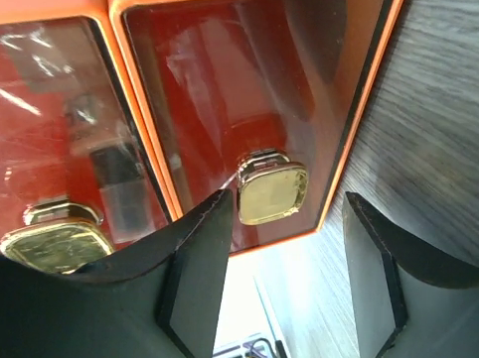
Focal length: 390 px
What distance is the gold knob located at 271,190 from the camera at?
14.1cm

